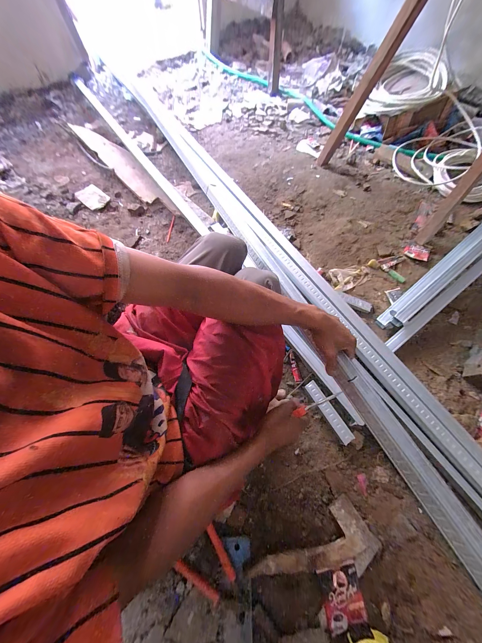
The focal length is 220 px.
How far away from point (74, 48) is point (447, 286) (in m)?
2.02

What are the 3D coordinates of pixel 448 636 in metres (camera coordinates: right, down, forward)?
(0.432, 0.656, 0.452)

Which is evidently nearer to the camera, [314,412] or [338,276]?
[314,412]

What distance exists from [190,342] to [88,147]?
4.278ft

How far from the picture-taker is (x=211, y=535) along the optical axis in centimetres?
50.7

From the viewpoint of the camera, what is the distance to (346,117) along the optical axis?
36.04 inches

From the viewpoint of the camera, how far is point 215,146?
1.10 metres

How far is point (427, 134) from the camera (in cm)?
112.0

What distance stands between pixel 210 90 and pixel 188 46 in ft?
1.56

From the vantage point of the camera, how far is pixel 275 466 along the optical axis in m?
0.58

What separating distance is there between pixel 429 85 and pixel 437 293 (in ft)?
3.43

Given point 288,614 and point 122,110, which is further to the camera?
point 122,110

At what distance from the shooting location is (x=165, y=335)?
42.7 centimetres

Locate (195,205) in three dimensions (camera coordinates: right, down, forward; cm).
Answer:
(-20.1, -51.1, 95.6)

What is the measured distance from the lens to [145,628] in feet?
1.42

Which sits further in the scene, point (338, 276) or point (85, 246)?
point (338, 276)

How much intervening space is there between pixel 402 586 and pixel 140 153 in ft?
5.57

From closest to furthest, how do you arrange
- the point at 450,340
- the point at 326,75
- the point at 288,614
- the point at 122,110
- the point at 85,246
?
the point at 85,246, the point at 288,614, the point at 450,340, the point at 122,110, the point at 326,75

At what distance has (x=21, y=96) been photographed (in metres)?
1.10

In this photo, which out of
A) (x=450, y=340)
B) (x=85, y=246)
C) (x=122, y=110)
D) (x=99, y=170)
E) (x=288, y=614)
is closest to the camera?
(x=85, y=246)

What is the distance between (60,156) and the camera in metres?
1.10

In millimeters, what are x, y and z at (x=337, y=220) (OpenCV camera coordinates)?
(423, -442, 946)

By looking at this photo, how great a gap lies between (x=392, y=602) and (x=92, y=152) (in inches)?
74.31
